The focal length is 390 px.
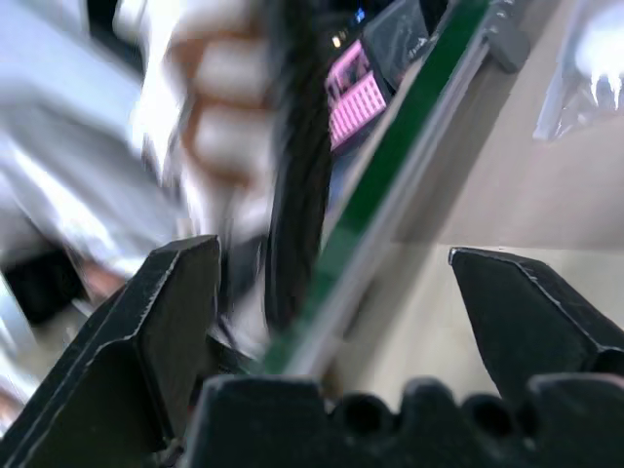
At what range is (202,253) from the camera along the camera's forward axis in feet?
0.288

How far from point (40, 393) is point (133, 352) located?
0.013m

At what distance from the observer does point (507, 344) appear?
0.079 m

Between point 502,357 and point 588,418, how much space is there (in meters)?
0.034

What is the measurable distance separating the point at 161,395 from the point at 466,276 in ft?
0.243

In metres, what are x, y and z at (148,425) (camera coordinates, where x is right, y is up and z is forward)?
(-0.028, -0.033, 0.066)

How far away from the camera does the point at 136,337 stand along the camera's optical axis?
0.190 feet

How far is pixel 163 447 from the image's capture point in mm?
68

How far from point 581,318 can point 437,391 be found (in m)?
0.031

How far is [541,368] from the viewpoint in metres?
0.069

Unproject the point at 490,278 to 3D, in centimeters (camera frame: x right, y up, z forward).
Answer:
(4.0, -1.0, 8.5)

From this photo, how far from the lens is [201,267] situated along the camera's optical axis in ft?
0.285

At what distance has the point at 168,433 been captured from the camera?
0.067 meters

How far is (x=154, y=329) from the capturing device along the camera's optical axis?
0.202ft

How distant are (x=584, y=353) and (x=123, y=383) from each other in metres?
0.073

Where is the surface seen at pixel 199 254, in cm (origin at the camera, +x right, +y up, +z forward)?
(-2.4, -0.5, 8.6)

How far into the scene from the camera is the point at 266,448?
43 mm
